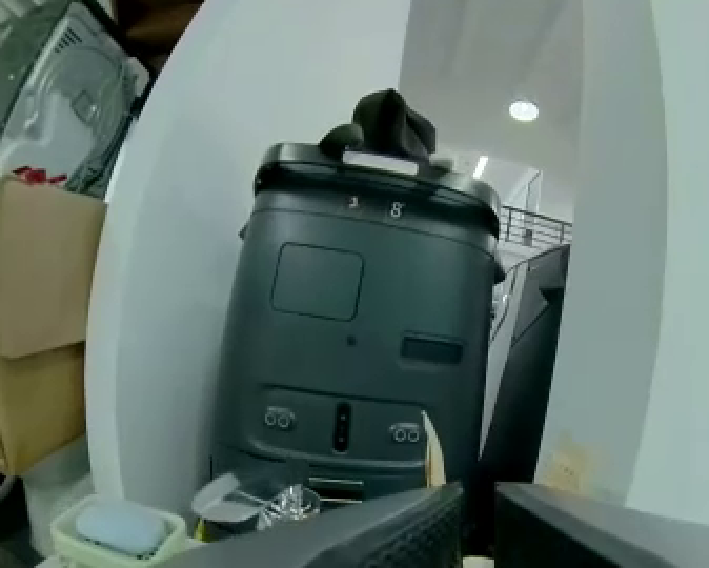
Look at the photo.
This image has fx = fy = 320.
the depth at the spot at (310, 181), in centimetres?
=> Depth: 63.5 centimetres.
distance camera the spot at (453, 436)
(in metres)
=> 0.554 metres from the camera.
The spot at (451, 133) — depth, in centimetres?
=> Maybe 605.0 centimetres.
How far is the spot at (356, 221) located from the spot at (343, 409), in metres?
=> I get 0.349 metres.
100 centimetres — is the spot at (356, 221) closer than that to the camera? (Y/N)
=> Y.
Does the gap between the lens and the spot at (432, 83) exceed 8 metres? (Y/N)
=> N.
